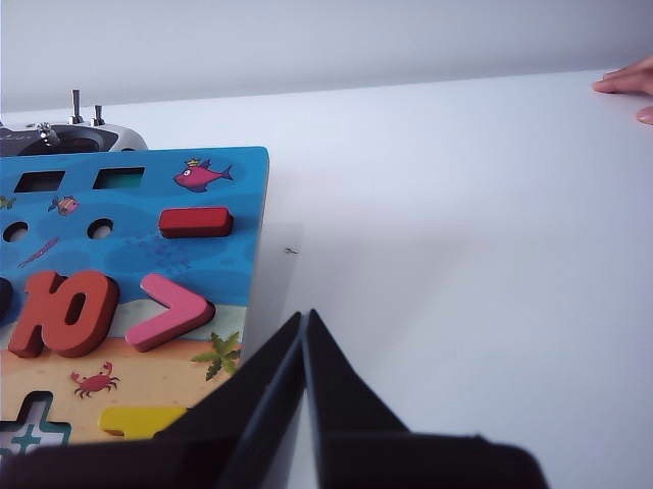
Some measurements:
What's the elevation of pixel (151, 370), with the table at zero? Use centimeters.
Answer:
It's 3.0 centimetres up.
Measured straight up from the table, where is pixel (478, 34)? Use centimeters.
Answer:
It's 3.5 centimetres up.
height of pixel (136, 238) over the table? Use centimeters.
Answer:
It's 5.0 centimetres up.
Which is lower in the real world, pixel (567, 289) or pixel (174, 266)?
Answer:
It's pixel (567, 289).
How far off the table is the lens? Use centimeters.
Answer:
The camera is at 17.3 centimetres.
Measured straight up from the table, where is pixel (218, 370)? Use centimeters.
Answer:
It's 3.0 centimetres up.
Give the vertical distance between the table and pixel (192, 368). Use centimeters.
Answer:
It's 3.0 centimetres up.
